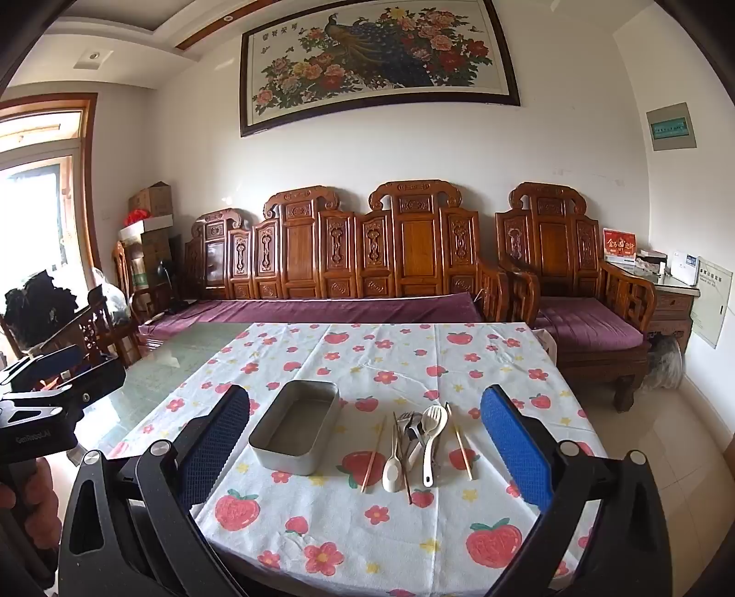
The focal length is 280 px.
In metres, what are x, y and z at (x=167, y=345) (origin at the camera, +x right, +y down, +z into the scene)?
(-0.806, 0.143, 0.938)

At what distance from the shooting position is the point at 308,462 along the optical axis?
0.402m

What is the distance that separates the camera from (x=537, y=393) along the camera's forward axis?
0.532 m

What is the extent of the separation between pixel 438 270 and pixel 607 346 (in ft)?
3.176

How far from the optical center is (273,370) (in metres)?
0.737

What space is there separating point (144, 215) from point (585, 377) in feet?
9.591

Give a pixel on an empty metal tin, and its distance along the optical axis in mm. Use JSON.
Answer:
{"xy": [296, 426], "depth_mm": 527}

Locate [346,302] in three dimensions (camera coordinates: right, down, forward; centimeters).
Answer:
(-10.6, -4.1, 155.7)

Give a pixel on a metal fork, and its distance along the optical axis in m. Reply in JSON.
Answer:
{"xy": [407, 420], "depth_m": 0.509}

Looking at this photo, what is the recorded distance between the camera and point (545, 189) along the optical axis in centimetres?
128.2

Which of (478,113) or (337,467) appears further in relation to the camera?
(478,113)

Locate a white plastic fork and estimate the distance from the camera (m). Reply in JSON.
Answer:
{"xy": [434, 425], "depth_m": 0.495}

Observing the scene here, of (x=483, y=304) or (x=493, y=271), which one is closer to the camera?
(x=493, y=271)

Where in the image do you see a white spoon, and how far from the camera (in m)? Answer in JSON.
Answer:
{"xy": [393, 473], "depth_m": 0.391}

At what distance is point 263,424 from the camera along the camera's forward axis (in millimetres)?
478

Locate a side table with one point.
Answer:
(666,294)

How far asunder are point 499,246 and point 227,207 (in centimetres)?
183.2

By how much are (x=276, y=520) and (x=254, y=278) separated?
1.668 m

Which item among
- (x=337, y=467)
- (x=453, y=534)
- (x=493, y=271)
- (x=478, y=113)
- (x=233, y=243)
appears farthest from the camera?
(x=233, y=243)

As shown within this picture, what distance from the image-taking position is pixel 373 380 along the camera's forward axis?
2.180ft

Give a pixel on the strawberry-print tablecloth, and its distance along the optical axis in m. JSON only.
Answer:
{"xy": [381, 349], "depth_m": 0.805}

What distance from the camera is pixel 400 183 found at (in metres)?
1.476

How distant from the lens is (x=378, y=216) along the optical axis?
1.557 m
